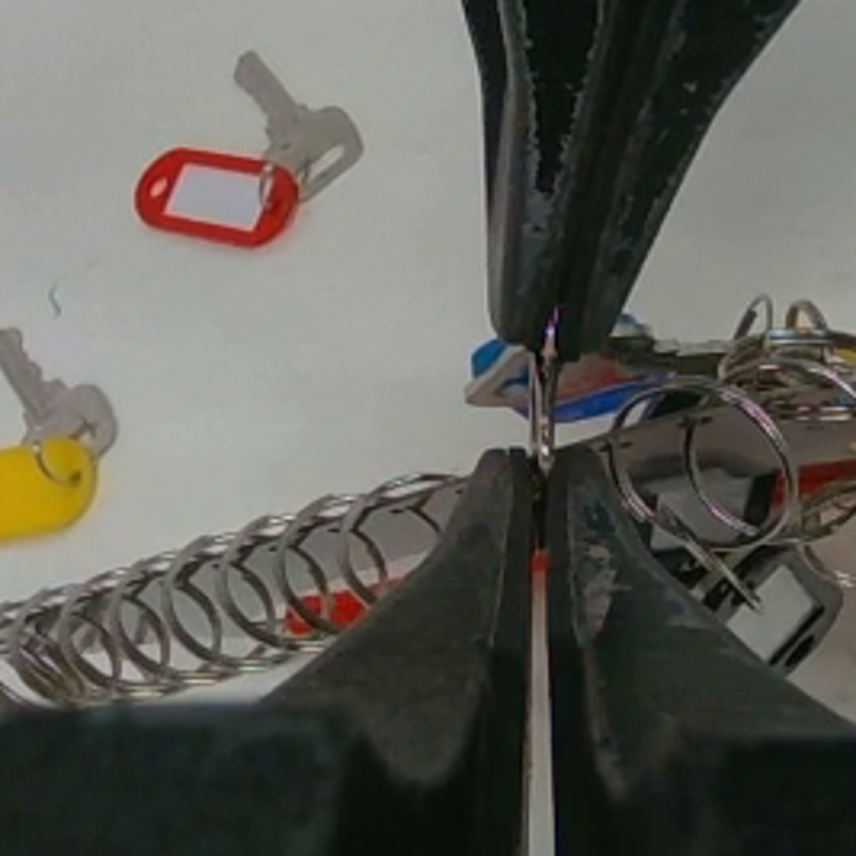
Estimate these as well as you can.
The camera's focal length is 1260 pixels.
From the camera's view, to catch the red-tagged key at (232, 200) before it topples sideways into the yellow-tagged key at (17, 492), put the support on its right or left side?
Left.
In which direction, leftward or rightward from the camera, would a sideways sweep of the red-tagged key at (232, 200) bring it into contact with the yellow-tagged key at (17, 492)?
Leftward.
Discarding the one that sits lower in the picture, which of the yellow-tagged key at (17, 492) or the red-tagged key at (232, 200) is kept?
The red-tagged key.
